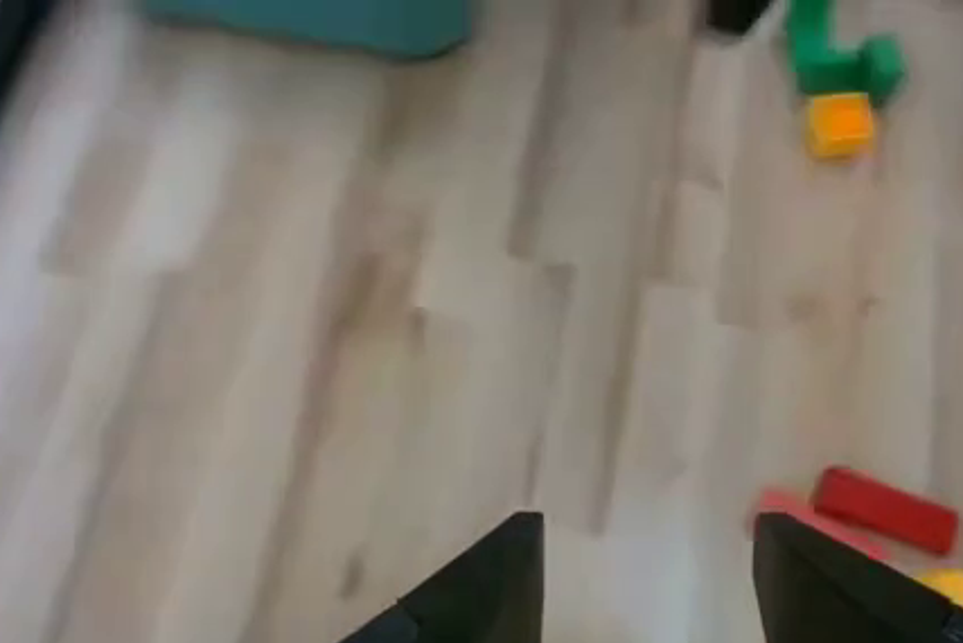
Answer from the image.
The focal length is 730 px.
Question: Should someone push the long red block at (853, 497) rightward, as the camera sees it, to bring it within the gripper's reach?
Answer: No.

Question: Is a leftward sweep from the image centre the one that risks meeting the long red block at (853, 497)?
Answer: No.

